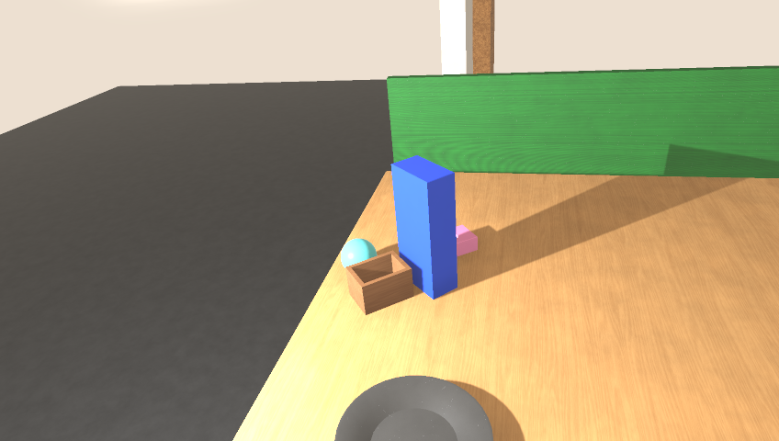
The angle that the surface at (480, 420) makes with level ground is 20°.
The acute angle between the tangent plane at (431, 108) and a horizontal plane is 90°.
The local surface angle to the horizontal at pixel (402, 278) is 90°.
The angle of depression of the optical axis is 29°.
